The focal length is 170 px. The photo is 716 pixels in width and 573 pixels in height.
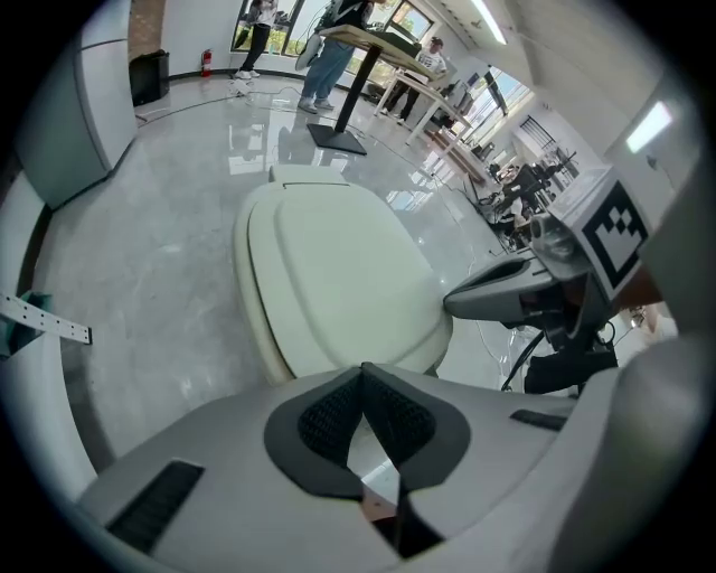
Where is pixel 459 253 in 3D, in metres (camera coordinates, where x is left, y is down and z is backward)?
(-0.687, -0.216, -1.081)

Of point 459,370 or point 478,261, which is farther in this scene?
point 478,261

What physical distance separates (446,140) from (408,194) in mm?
4018

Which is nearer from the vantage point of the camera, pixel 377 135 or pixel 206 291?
pixel 206 291

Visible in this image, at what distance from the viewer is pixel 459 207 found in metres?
1.504

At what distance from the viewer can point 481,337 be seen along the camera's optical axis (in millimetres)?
802

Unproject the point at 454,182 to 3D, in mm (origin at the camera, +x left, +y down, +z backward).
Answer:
(-1252, -1359, -1902)

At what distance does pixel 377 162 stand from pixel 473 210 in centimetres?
136.4

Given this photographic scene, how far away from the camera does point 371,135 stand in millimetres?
1396

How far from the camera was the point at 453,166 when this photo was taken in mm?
2538

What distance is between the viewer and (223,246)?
18.21 inches

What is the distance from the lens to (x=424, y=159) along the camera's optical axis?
5.849ft

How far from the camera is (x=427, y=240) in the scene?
3.151 ft

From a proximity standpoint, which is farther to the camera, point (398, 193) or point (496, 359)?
point (398, 193)

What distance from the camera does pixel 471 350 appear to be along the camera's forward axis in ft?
2.417

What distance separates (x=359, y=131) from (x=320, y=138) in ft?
2.244

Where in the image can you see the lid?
(335, 275)

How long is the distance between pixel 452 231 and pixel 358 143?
1004 millimetres
